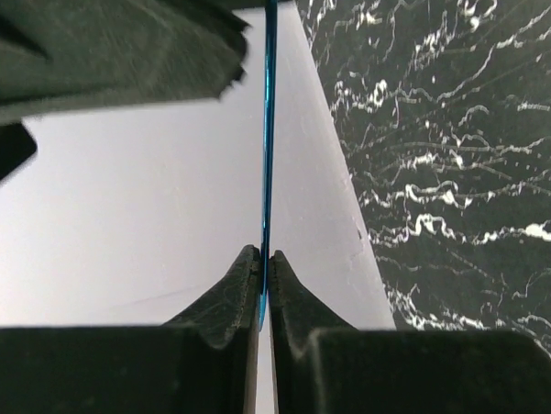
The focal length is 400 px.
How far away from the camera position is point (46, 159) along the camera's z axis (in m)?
0.615

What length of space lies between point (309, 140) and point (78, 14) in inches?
24.88

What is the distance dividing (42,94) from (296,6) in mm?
681

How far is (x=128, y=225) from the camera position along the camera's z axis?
2.063ft

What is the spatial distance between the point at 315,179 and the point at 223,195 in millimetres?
160

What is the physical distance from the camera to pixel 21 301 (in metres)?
0.604

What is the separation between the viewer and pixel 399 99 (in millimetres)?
453

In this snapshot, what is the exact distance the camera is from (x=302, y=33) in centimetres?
69.2

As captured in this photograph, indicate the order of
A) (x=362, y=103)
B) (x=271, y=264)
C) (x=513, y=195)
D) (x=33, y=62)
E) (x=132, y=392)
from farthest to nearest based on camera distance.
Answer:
(x=362, y=103) → (x=513, y=195) → (x=271, y=264) → (x=33, y=62) → (x=132, y=392)

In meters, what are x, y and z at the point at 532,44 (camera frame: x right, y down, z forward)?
(0.177, -0.112, 0.273)

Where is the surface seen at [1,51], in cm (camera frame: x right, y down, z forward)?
(-5.2, -2.9, 7.3)

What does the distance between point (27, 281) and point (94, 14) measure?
0.665 m

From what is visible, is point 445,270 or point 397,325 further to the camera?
point 397,325

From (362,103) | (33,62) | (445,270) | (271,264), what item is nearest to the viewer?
(33,62)

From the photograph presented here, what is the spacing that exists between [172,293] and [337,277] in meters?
0.275

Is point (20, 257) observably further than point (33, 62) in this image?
Yes

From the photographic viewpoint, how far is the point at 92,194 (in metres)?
0.623

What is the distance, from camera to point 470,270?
1.369ft

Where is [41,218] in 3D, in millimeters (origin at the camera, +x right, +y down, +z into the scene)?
(-366, 19, 612)

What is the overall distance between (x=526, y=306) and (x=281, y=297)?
0.348m

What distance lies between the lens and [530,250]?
0.329 meters

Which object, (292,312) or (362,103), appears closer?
(292,312)

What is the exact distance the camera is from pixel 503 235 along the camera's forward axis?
354 millimetres
